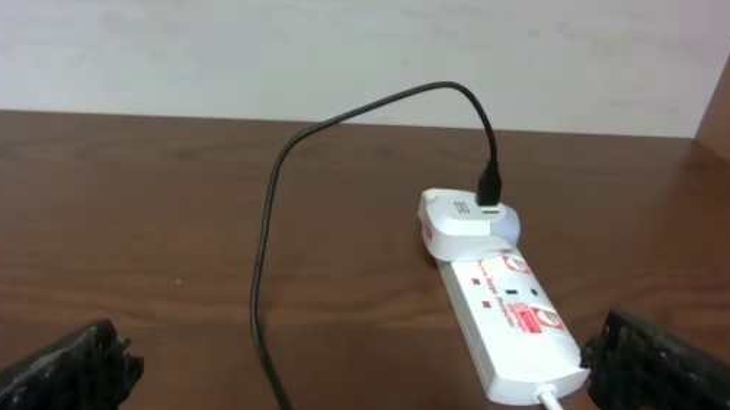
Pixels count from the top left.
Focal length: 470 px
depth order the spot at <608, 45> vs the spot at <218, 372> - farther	spot at <608, 45>
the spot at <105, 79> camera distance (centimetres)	55.2
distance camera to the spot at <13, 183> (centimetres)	43.0
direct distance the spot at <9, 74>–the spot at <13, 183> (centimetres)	19.4
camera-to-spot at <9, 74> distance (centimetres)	53.5
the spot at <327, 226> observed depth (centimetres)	41.6
